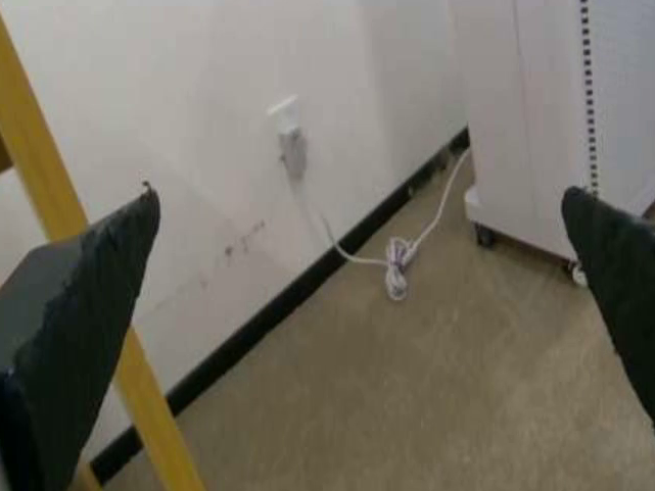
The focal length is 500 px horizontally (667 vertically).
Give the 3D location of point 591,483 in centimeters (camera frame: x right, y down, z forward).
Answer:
(38.9, 26.4, 74.8)

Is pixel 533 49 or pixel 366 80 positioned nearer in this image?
pixel 533 49

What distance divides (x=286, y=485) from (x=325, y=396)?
169 millimetres

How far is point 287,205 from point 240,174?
139mm

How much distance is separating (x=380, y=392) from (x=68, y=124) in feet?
2.312

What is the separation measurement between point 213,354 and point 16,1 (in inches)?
26.03

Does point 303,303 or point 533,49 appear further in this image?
point 303,303

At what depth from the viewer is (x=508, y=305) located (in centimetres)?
105.8

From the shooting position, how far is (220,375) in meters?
1.180

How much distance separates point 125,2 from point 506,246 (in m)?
0.924

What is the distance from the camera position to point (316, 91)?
117.3 centimetres

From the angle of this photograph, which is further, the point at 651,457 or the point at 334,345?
the point at 334,345

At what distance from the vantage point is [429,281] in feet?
3.933

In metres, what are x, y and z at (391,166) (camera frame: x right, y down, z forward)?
(0.174, -0.163, 1.356)

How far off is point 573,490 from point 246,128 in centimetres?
79.5

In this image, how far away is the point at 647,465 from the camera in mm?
737

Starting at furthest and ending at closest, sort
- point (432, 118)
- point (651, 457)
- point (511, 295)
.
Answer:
point (432, 118) → point (511, 295) → point (651, 457)

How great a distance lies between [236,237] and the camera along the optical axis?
112.8 centimetres

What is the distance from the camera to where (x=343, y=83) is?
47.76 inches

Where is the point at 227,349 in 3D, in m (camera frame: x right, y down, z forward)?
(-0.237, 0.183, 1.179)

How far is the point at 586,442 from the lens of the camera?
79.4 centimetres

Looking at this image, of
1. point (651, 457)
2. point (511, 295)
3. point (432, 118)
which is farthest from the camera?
point (432, 118)

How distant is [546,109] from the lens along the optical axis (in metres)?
0.886
